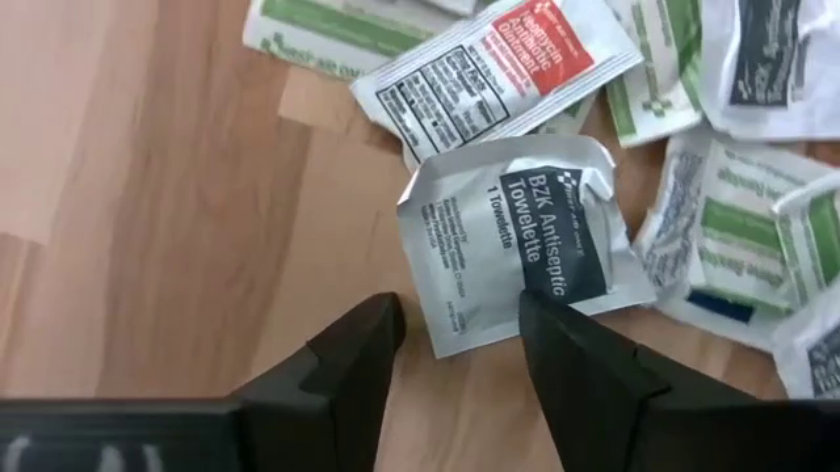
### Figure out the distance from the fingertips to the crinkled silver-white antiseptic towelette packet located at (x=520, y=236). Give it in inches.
1.3 in.

